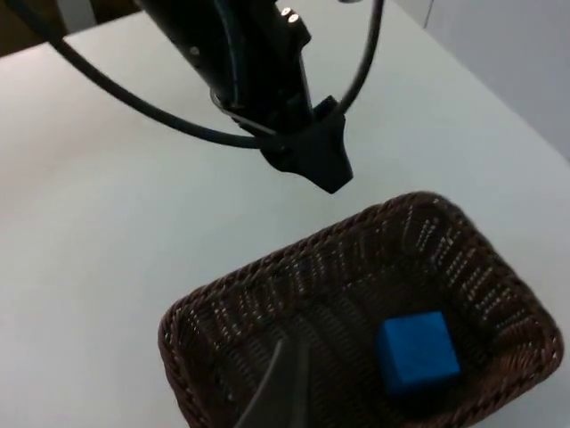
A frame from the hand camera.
The camera sees the spot at pixel (335,85) at a depth of 67.4 cm.
In this image, the depth of the spot at pixel (427,262) is roughly 53.0 cm.
The distance of the spot at pixel (181,94) from the spot at pixel (234,385) is about 36.0 cm.
From the camera's viewpoint, the farther of the spot at pixel (411,325) and the spot at pixel (530,244) is the spot at pixel (530,244).
The spot at pixel (61,275) lies at roughly 52.4 cm from the camera.
Between the spot at pixel (181,94) and the spot at pixel (234,385), the one lying at greater depth is the spot at pixel (181,94).
Taking depth into account, the spot at pixel (335,85) and the spot at pixel (411,325) are 35.0 cm apart.
